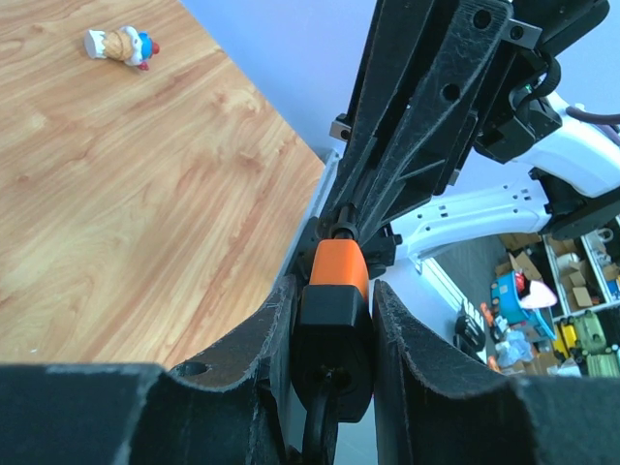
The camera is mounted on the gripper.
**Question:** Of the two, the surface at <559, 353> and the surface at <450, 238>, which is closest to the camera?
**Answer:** The surface at <450, 238>

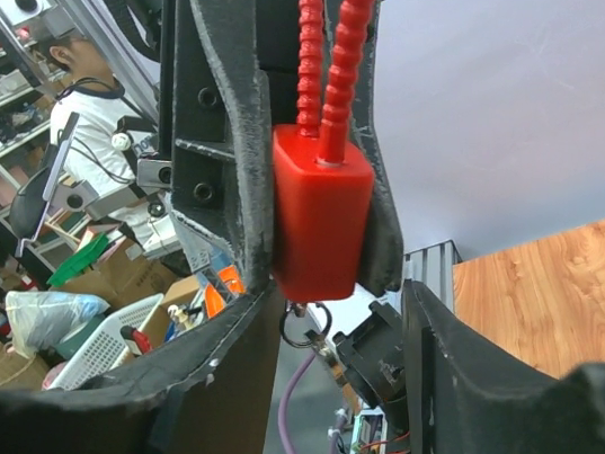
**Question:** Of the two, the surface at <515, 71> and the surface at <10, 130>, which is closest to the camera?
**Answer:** The surface at <515, 71>

